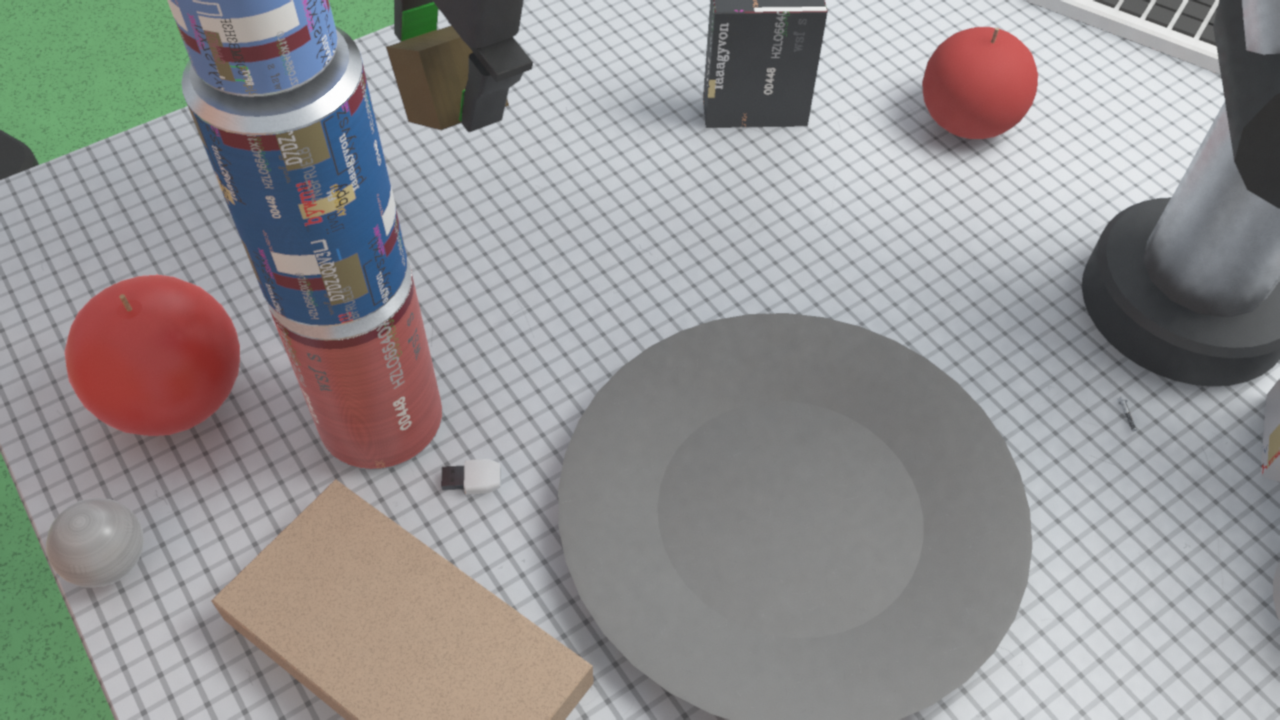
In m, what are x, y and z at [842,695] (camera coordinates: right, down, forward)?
(0.092, 0.153, 0.529)

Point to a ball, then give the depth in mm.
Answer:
(94, 542), 542 mm

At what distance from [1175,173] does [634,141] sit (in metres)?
0.35

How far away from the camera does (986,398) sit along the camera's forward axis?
64.2cm

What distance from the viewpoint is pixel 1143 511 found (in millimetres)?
602

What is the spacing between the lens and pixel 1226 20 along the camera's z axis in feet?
1.82

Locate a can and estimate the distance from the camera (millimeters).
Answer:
(308, 190), 442 millimeters

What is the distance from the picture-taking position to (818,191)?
732 millimetres

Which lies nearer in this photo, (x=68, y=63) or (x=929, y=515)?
(x=929, y=515)

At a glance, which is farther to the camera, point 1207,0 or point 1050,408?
point 1207,0

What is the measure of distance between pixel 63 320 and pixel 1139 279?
608 mm

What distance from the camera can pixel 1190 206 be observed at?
0.60 m

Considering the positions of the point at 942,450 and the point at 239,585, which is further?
the point at 942,450

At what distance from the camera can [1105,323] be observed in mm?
658

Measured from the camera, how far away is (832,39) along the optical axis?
81.8 centimetres

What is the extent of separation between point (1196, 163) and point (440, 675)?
452 mm

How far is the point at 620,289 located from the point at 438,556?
205 mm

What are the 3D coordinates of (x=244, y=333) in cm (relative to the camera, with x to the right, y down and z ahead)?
(-22.5, -1.5, 66.2)

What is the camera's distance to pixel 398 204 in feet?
2.37
